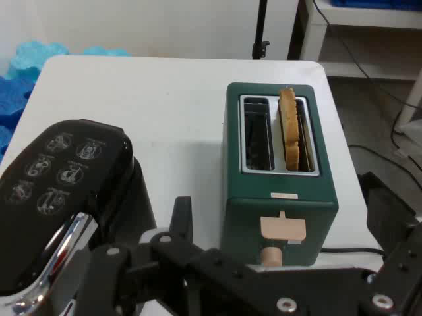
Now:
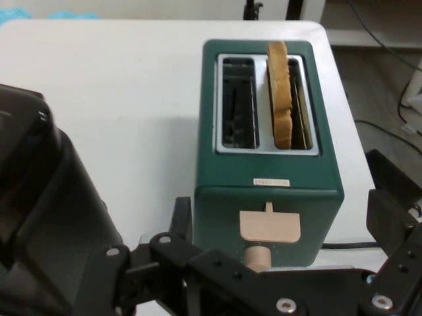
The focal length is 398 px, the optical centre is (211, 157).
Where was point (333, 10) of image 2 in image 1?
[330, 47]
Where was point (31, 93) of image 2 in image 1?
[115, 129]
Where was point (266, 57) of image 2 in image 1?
[277, 98]
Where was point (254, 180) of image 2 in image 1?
[271, 193]
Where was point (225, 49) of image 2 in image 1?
[245, 91]
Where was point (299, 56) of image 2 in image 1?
[304, 98]
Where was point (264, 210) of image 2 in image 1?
[278, 216]
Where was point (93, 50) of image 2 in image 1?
[127, 84]
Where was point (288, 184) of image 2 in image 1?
[297, 197]
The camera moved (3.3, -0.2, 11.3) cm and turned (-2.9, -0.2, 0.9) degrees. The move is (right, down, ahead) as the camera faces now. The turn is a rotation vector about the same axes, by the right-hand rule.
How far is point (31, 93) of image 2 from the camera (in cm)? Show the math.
Match in image 1: (115, 129)
Lens distortion: small
Without the rotation = (115, 129) rotated by (2.9, 0.2, -0.9) degrees = (115, 110)
Disparity in x = 115 - 31 = 84 px
Pixels from centre = 115 - 211 = -96 px
Depth = (focal length × move right - pixels from centre × move ahead) / disparity = (398 × 3.3 - (-96) × 11.3) / 84 = (1313.4 - (-1084.8)) / 84 = 2398.2 / 84 = 28.5 cm
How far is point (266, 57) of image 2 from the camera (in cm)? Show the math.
Match in image 1: (277, 98)
Lens distortion: small
Without the rotation = (277, 98) rotated by (2.9, 0.2, -0.9) degrees = (278, 76)
Disparity in y = 76 - 57 = 19 px
Pixels from centre = 76 - 157 = -81 px
Depth = (focal length × move down - pixels from centre × move ahead) / disparity = (398 × (-0.2) - (-81) × 11.3) / 19 = (-79.6 - (-915.3)) / 19 = 835.7 / 19 = 44.0 cm
